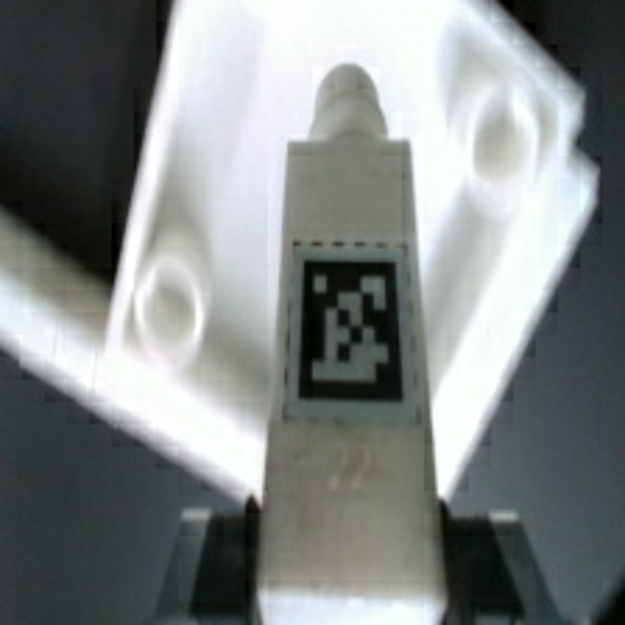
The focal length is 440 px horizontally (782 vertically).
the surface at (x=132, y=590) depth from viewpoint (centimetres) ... 28.4
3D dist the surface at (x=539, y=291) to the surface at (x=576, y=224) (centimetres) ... 2.5
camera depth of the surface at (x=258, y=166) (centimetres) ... 22.4
